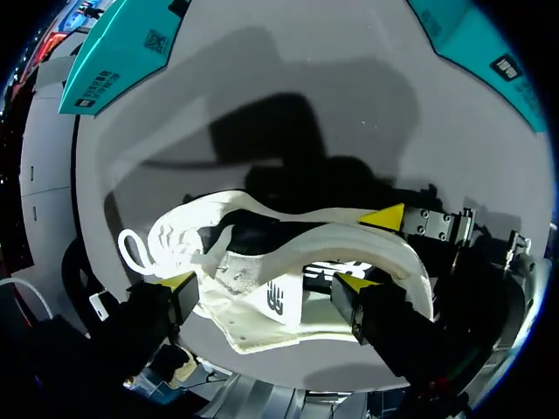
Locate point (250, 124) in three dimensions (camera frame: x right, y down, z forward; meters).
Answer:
(-0.025, -0.091, 0.183)

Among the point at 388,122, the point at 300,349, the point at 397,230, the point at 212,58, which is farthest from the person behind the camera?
the point at 300,349

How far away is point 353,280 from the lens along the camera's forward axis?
90 millimetres

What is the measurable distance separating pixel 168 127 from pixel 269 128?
6.07 inches

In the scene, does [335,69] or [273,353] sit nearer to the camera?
[335,69]

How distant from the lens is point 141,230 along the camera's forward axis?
0.27 meters

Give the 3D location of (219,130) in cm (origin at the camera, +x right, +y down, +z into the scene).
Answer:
(-6.2, -9.0, 19.4)

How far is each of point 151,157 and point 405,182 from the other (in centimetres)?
33.5

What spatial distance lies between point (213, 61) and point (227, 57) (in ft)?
0.07

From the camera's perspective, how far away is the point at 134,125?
0.777ft

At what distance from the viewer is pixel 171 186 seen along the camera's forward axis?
0.752 feet

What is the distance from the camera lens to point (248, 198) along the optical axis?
0.19 metres

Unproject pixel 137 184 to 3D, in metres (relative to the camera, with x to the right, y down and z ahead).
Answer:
(-0.234, -0.042, 0.255)

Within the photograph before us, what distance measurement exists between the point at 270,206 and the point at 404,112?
0.18 metres

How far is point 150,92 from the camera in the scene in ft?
0.70

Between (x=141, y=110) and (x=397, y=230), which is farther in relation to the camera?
(x=141, y=110)

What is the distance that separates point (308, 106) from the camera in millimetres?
163

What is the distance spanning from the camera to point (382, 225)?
12.0 centimetres

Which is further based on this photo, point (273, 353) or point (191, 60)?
point (273, 353)

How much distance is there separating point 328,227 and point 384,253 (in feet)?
0.13

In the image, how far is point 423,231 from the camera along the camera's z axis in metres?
0.10

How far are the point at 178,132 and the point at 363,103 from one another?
226 mm

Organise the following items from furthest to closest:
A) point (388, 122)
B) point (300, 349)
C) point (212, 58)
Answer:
point (300, 349), point (212, 58), point (388, 122)
